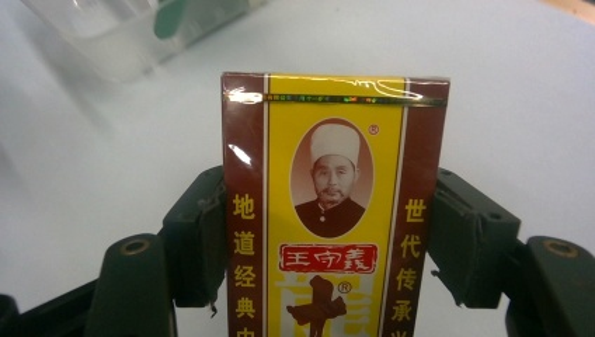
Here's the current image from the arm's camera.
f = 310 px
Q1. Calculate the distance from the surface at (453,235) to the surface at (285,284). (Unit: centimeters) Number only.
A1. 4.6

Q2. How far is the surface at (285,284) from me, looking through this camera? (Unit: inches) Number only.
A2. 3.3

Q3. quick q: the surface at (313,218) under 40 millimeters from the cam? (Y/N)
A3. N.

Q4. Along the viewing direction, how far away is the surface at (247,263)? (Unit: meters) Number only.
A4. 0.084

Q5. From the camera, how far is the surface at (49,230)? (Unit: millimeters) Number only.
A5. 200

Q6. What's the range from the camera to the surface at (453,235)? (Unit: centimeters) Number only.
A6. 7.4

